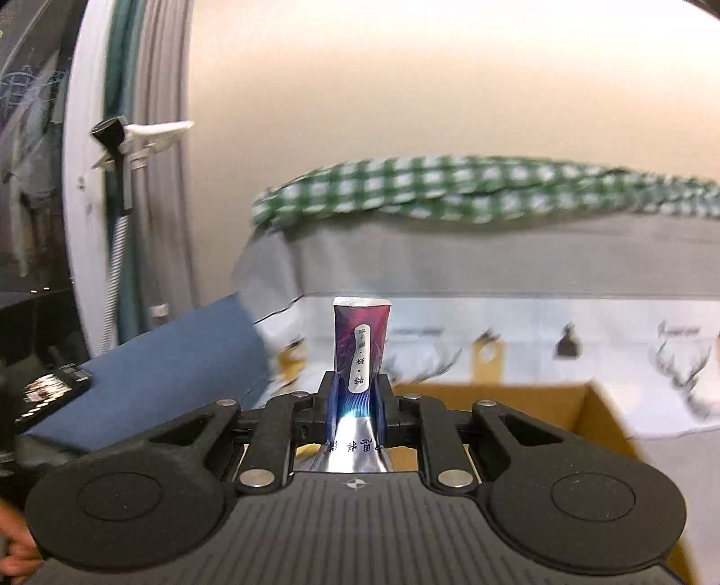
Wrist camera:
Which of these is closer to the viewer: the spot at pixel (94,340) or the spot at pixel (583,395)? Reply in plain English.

The spot at pixel (583,395).

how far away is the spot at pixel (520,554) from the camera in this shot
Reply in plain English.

The spot at pixel (520,554) sits about 3.8 centimeters away.

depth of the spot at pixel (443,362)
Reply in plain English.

That's 63.6 centimeters.

